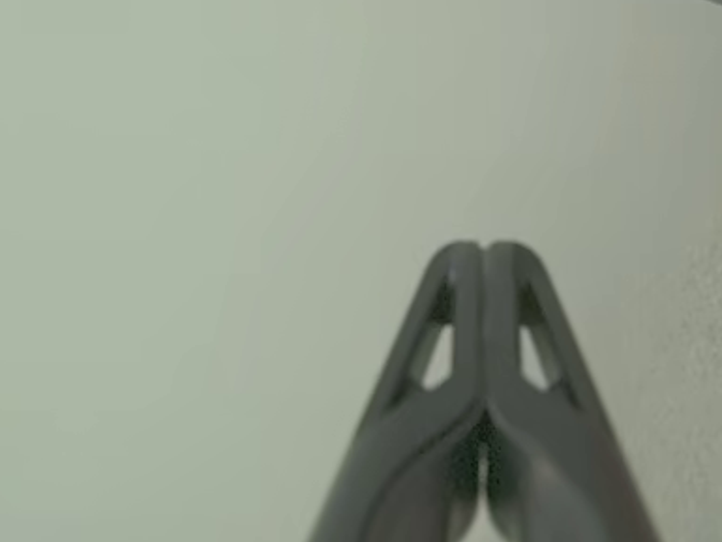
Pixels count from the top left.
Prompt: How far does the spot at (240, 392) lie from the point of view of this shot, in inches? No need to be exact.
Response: 40 inches

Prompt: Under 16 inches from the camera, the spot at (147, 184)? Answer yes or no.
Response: No

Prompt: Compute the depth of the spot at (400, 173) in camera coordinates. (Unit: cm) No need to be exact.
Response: 80 centimetres

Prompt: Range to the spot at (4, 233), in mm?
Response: 908 millimetres

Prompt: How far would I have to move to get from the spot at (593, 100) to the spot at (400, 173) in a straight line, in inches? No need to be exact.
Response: 7 inches

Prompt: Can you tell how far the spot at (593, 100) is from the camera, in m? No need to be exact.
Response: 0.73 metres

